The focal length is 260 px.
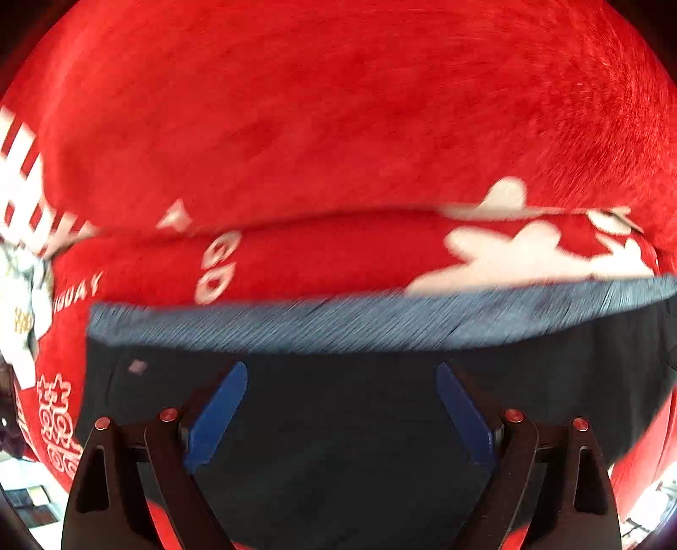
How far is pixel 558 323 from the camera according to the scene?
17.1cm

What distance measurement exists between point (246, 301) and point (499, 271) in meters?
0.226

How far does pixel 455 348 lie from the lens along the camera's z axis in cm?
17.6

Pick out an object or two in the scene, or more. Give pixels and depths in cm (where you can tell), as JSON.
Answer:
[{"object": "red blanket", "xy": [339, 127]}, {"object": "lighter blue-grey ribbed waistband", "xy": [381, 326], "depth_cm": 18.4}]

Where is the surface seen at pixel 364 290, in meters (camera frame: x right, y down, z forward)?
(0.021, 0.002, 0.211)

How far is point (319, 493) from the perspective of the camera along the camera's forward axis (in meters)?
0.148

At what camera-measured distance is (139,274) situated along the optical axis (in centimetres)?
24.3

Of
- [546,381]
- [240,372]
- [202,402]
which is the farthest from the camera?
[546,381]

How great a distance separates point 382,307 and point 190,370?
0.169 meters

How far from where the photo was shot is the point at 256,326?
192 millimetres

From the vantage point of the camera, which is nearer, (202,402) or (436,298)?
(202,402)

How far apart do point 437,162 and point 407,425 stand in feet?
0.588

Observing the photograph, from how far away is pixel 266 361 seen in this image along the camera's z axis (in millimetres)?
185

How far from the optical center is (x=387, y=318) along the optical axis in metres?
0.186

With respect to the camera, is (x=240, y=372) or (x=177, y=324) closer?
(x=240, y=372)

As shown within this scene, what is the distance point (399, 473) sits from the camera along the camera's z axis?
14.9 cm

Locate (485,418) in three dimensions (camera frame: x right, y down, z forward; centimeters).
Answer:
(4.7, 4.2, 6.7)

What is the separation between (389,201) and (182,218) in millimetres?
177
